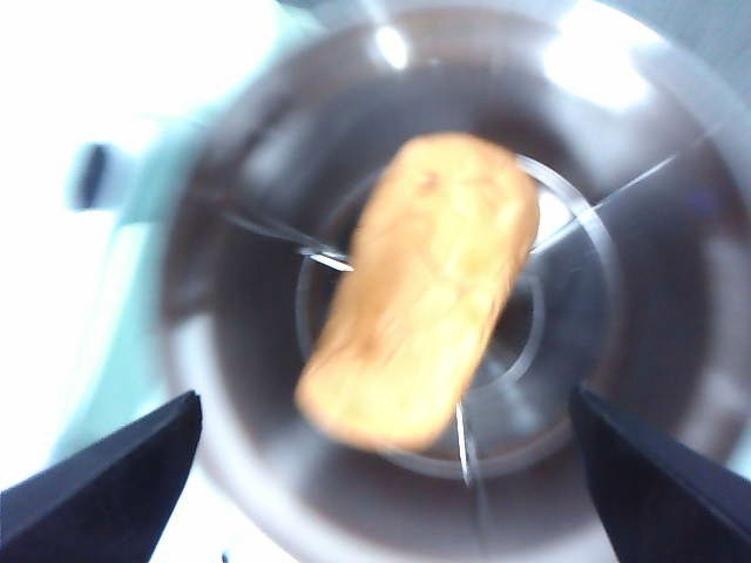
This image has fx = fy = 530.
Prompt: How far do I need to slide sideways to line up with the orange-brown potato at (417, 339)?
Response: 0.3 inches to the right.

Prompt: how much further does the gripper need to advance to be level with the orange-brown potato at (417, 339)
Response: 0.6 inches.

